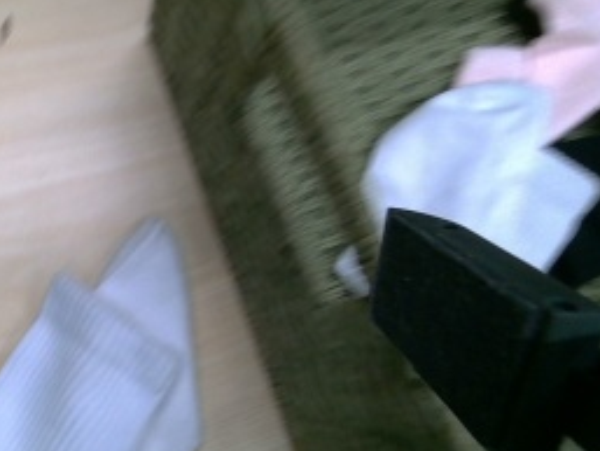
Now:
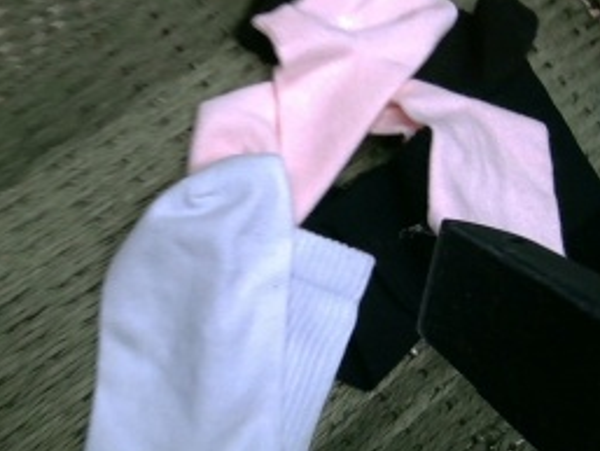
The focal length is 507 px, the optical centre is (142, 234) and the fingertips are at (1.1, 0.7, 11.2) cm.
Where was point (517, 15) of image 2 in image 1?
out of view
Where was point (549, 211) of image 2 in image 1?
out of view
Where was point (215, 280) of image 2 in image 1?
[477, 160]
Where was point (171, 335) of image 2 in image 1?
[428, 194]
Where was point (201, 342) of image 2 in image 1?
[459, 201]
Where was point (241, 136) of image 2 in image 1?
[500, 78]
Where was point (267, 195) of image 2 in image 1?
[532, 112]
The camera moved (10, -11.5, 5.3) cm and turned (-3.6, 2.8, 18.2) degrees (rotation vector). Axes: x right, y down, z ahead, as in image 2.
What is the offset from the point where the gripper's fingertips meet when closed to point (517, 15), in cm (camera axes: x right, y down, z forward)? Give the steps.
In image 1: out of view, so can't triangulate
Depth by eye ≈ 23.9 cm
Right of the camera ≈ 17.9 cm
Down from the camera ≈ -10.5 cm
Offset = (right, down, depth) − fingertips = (17.9, -10.5, 23.9) − (1.1, 0.7, 11.2) = (16.8, -11.2, 12.7) cm
If I closed now, would that point be between the fingertips? no
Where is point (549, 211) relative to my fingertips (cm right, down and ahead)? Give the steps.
In image 1: out of view, so can't triangulate
Depth by eye ≈ 22.2 cm
Right of the camera ≈ 18.1 cm
Down from the camera ≈ -1.0 cm
Offset = (right, down, depth) − fingertips = (18.1, -1.0, 22.2) − (1.1, 0.7, 11.2) = (17.0, -1.7, 11.0) cm
If I closed now, would that point be between the fingertips? no
